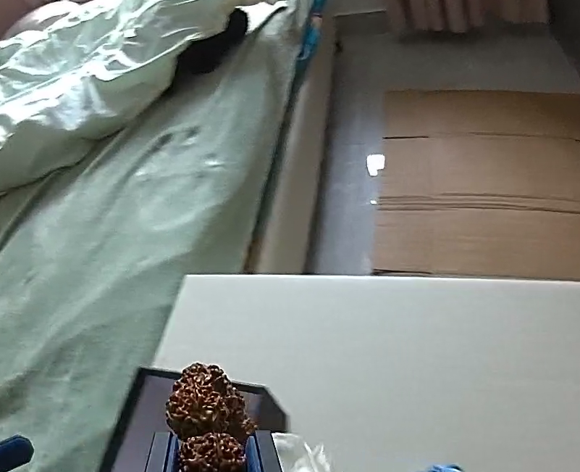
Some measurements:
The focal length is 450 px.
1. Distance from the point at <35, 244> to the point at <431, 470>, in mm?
565 millimeters
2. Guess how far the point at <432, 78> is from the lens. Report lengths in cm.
131.6 centimeters
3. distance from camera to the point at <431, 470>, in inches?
9.4 inches
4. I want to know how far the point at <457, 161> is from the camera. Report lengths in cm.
105.2 centimeters
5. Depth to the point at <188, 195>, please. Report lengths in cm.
52.6 centimeters
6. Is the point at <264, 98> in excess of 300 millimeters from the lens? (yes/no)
yes
